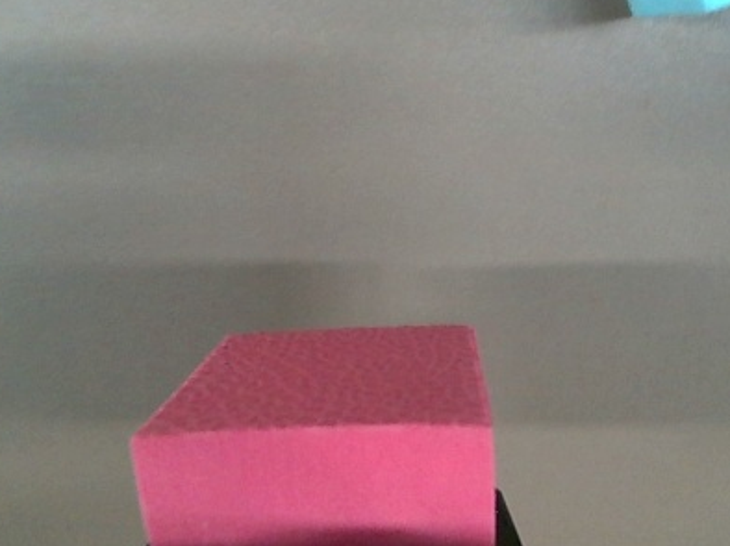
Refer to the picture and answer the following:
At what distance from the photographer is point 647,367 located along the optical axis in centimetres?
25.8

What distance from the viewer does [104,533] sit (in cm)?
29.8

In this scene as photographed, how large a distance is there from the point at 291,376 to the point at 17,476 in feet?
0.685

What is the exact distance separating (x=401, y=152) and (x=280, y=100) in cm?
4.3

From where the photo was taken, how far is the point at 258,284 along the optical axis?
0.844 feet

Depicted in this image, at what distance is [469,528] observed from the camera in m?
0.111

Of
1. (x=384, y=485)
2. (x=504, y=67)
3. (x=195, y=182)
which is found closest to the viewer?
(x=384, y=485)

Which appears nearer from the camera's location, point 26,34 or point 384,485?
point 384,485

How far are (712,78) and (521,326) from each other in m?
0.104

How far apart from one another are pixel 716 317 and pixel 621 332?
0.033m

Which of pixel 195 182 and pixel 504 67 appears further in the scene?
pixel 195 182

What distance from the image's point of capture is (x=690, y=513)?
277 millimetres

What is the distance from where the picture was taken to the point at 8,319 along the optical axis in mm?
269

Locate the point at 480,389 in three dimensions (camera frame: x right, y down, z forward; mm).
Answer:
(20, 20, 125)

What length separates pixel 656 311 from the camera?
250mm

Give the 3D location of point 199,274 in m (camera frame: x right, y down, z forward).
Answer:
(-0.059, 0.001, 0.258)

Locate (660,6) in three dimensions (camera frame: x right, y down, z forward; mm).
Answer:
(78, -71, 185)

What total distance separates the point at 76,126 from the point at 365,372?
161 millimetres

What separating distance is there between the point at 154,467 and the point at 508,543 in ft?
0.213

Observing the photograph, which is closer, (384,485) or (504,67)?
(384,485)

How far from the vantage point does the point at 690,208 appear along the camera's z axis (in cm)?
23.7

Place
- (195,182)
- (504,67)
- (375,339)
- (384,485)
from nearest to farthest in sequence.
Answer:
(384,485), (375,339), (504,67), (195,182)

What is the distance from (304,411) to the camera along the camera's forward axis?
11.5cm
